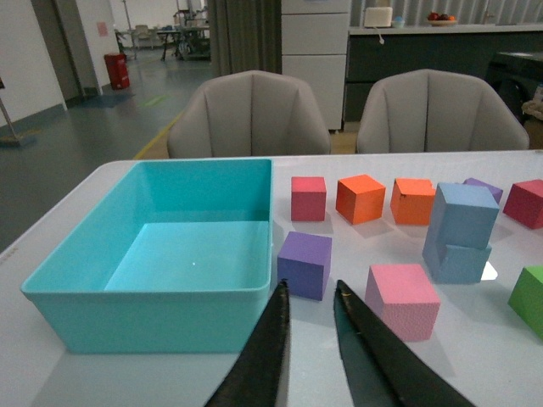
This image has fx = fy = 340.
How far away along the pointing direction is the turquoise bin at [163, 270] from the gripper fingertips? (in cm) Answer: The turquoise bin at [163, 270] is 31.1 cm ahead.
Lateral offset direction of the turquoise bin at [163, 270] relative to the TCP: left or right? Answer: From what I can see, left.
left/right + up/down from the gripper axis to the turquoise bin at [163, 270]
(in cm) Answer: The gripper should go 16.8 cm to the left and 26.1 cm down.
